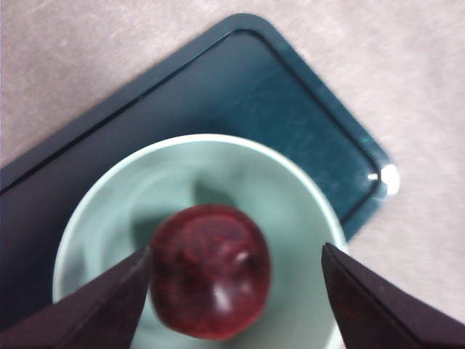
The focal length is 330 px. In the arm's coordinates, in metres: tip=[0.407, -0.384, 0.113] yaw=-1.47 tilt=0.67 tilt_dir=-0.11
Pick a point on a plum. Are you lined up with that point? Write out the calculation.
Plum: pixel (211, 271)
Going straight down, the gripper lands at: (232, 257)
Error right in the picture ≈ -0.009 m
Error up in the picture ≈ -0.006 m
Picture right, in the arm's axes = (cos(yaw), sin(yaw)) = (cos(-1.47), sin(-1.47)) = (0.101, -0.995)
Picture up, in the arm's axes = (-sin(yaw), cos(yaw)) = (0.995, 0.101)
Move = error right × picture right + error up × picture up = -0.009 × (0.101, -0.995) + (-0.006) × (0.995, 0.101) = (-0.007, 0.008) m
Target = tip + move = (0.407, -0.384) + (-0.007, 0.008) = (0.400, -0.376) m
Length of the move = √((-0.007)² + 0.008²) = 0.011 m
Lined up (within 0.02 m)? 0.011 < 0.02, so yes
